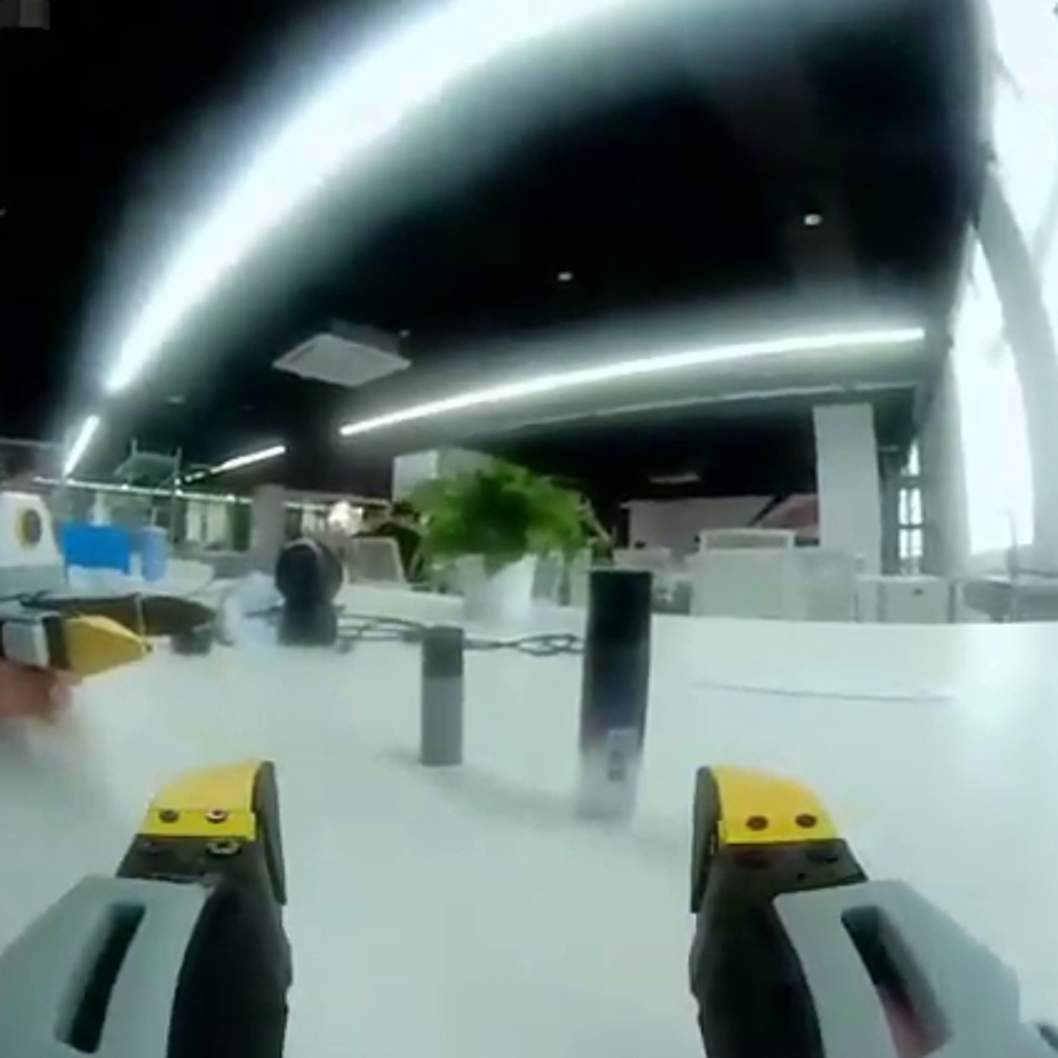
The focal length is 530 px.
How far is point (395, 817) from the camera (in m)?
0.22
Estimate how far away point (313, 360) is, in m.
3.87
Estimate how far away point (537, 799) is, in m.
0.25
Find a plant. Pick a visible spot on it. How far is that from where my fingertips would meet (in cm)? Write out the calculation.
Where the fingertips would meet: pixel (547, 735), depth ~ 12.8 cm
Plant: pixel (500, 515), depth ~ 94.4 cm
Forward = object depth - fingertip depth = 94.4 - 12.8 = 81.6 cm
Right of the fingertips ~ -1.7 cm
Down from the fingertips ~ -6.2 cm
Total distance = sqrt(forward**2 + right**2 + down**2) = sqrt(81.6**2 + (-1.7)**2 + (-6.2)**2) = 81.9 cm
